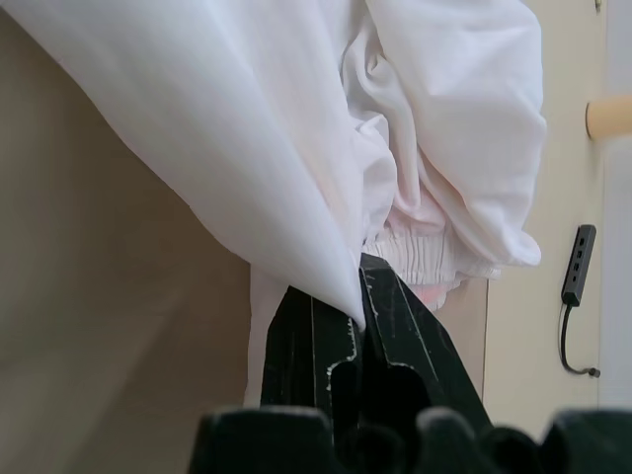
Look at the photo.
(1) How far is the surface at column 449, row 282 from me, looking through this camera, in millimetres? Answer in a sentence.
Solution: The surface at column 449, row 282 has a depth from the camera of 168 mm.
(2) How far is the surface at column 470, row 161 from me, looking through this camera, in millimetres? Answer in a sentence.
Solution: The surface at column 470, row 161 has a depth from the camera of 134 mm.
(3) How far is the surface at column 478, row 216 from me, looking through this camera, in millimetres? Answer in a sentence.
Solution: The surface at column 478, row 216 has a depth from the camera of 143 mm.
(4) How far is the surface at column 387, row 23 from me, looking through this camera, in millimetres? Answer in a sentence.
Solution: The surface at column 387, row 23 has a depth from the camera of 112 mm.
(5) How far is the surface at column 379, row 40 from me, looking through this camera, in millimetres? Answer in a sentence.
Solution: The surface at column 379, row 40 has a depth from the camera of 116 mm.
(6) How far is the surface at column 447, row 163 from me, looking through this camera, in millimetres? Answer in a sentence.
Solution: The surface at column 447, row 163 has a depth from the camera of 132 mm.
